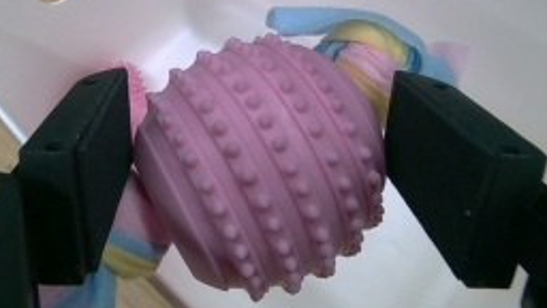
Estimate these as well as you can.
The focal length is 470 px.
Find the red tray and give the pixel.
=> Not found
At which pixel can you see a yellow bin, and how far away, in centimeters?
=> Yellow bin not found
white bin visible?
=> Yes
